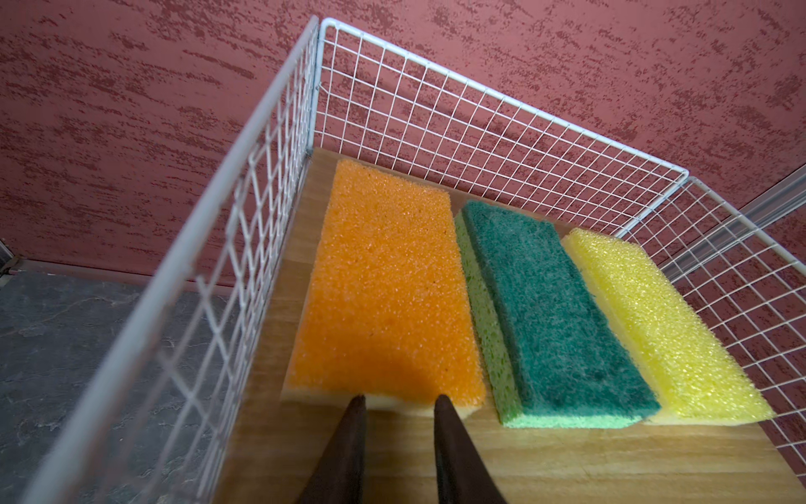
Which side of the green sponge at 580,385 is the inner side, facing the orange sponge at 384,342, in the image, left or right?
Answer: Left
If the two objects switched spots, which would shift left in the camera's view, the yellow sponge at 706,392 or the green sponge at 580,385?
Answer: The yellow sponge
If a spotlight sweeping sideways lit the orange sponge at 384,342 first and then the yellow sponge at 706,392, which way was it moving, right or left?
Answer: Right
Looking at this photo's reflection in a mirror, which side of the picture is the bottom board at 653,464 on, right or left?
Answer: Left
